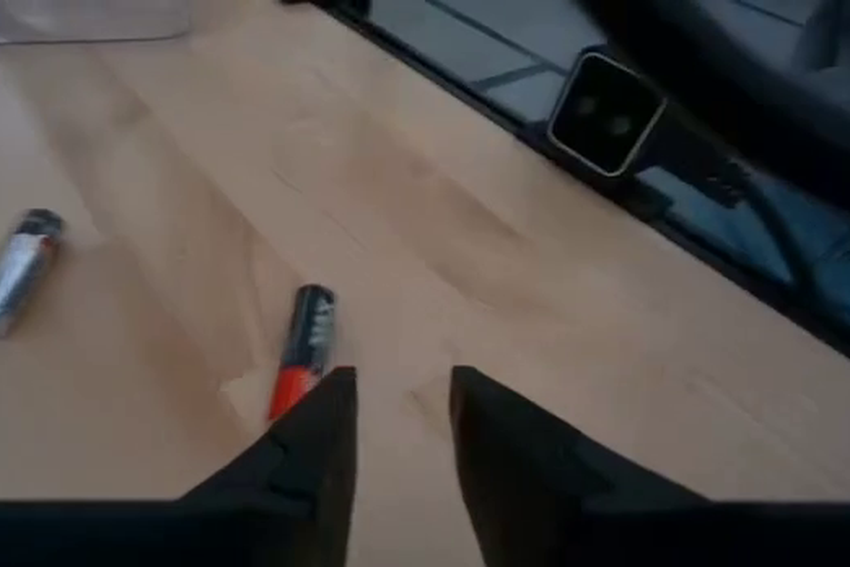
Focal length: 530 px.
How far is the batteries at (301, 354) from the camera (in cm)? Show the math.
Physical size ≈ 1.5 cm
Endpoints: (283, 350), (329, 361)
Size in pixels = √((329 − 283)² + (361 − 350)²) = 47 px
Depth = focal length × physical size ÷ size in pixels = 530 × 1.5 ÷ 47 = 16.9 cm
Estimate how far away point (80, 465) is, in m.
0.143
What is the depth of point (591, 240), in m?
0.223
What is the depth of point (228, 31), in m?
0.317
